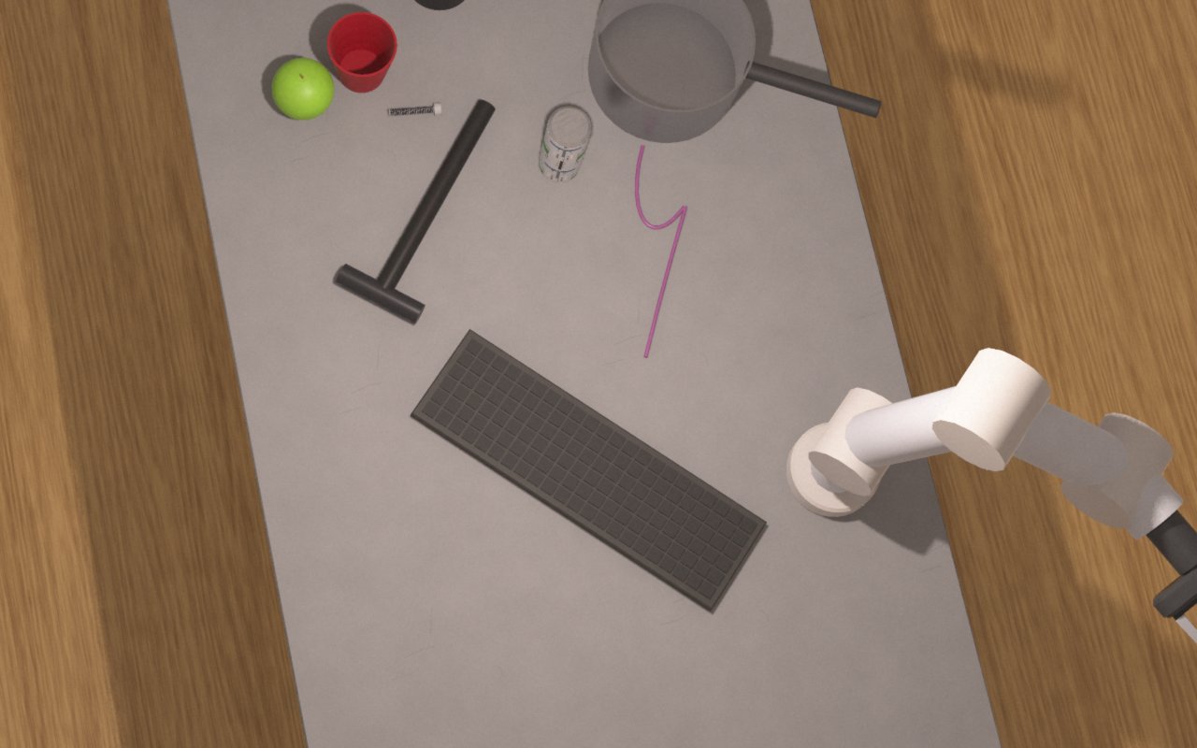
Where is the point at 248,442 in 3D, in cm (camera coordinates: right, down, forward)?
(-53.2, 10.4, 353.2)

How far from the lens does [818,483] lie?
111.33 inches

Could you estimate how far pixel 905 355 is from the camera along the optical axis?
3.69m

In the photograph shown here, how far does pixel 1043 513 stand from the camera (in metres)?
3.65

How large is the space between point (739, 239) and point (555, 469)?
0.39 m

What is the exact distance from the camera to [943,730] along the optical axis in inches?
110.48

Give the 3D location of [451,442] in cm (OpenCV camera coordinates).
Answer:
(-17.9, 8.4, 282.9)

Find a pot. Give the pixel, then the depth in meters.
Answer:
(685,67), 2.986 meters

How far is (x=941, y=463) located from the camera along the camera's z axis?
11.967ft

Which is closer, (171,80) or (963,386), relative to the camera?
(963,386)

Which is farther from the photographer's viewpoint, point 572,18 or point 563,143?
point 572,18

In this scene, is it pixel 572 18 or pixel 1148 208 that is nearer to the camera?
pixel 572 18

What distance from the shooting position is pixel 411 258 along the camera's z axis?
2866mm

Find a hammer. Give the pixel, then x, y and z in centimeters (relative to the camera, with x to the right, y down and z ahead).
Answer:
(418, 225), at (-22.2, -18.3, 286.9)

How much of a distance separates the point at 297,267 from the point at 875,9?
1.36 metres

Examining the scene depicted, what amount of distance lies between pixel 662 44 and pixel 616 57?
0.206 feet

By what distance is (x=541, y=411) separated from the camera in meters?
2.83

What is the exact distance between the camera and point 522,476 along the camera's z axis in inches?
110.66

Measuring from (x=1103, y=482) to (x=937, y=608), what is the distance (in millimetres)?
419
